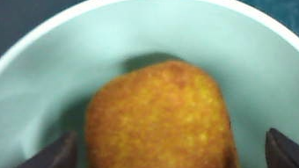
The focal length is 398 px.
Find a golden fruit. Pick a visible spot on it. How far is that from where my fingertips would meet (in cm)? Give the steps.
Where the fingertips would meet: at (176, 142), depth ≈ 12.3 cm
Golden fruit: at (163, 163), depth ≈ 11.8 cm
Ahead = object depth - fingertip depth = 11.8 - 12.3 = -0.5 cm
Right of the fingertips ≈ -0.4 cm
Down from the fingertips ≈ 0.5 cm
Distance = √(ahead² + right² + down²) = √((-0.5)² + (-0.4)² + 0.5²) = 0.8 cm
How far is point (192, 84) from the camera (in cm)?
13.3
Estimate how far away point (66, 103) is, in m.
0.155
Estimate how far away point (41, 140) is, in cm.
14.9
